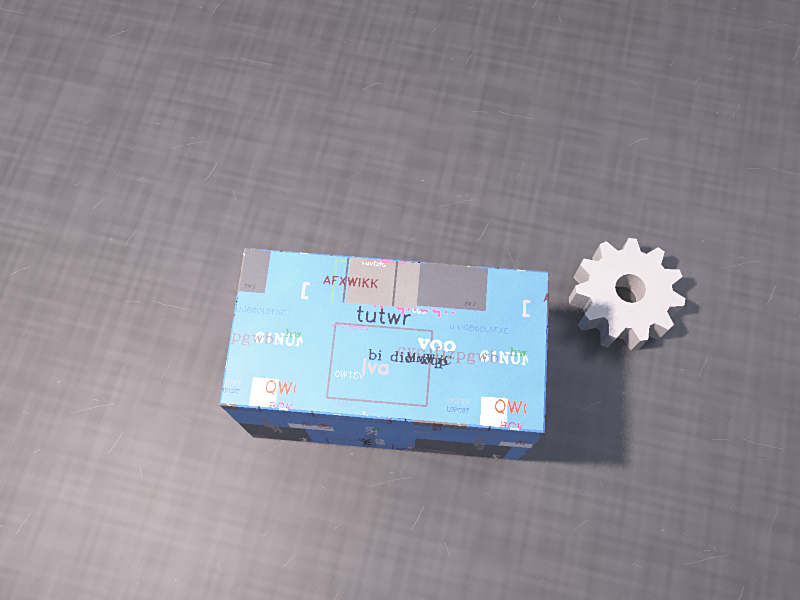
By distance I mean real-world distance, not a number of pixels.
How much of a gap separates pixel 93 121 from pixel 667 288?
0.320 meters

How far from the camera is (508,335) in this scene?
0.338 metres

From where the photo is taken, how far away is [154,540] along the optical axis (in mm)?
388

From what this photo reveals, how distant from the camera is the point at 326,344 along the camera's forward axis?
33.7 cm

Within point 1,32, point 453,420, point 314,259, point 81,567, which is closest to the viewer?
point 453,420

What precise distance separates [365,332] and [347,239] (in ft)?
0.358

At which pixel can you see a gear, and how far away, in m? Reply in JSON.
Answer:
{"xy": [632, 277], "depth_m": 0.414}

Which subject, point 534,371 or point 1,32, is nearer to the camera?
point 534,371

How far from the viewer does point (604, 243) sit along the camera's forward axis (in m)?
0.416

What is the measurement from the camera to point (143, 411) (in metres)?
0.408

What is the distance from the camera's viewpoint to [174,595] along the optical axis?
380 millimetres

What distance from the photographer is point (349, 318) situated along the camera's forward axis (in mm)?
341

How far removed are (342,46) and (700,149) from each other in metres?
0.208

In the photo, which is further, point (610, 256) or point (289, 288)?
point (610, 256)

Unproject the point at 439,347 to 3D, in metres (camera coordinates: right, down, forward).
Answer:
(0.016, 0.019, 0.336)

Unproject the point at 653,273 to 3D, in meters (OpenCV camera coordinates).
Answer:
(0.125, -0.013, 0.411)

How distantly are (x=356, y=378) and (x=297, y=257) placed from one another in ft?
0.191

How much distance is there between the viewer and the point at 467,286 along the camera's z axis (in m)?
0.345
